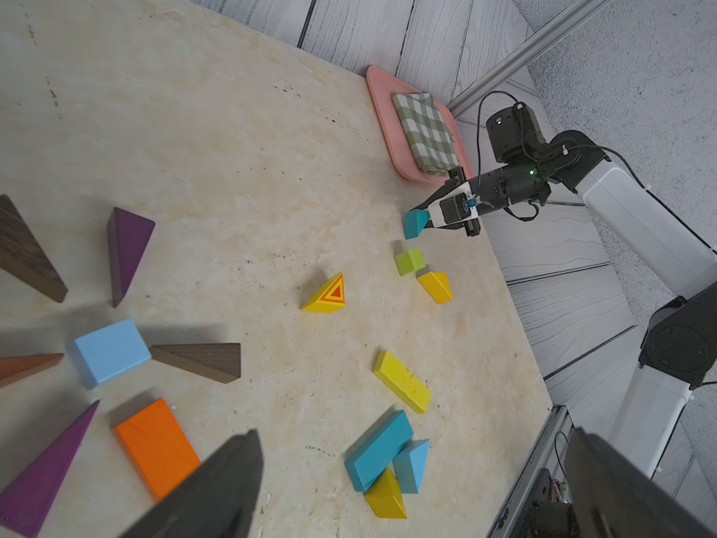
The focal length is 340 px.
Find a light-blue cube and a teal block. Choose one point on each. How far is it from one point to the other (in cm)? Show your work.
Light-blue cube: at (113, 350), depth: about 21.6 cm
Teal block: at (367, 462), depth: about 34.4 cm
Offset across the image: about 20.4 cm
Depth offset = 34.4 - 21.6 = 12.8 cm
Total distance = sqrt(offset across the image^2 + depth offset^2) = sqrt(20.4^2 + 12.8^2) = 24.1 cm
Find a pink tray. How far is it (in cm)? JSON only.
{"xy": [384, 84], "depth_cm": 66.1}
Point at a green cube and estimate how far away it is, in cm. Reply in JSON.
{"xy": [411, 259], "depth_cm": 49.4}
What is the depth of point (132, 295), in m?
0.257
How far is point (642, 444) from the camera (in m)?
0.422
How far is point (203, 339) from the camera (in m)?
0.282
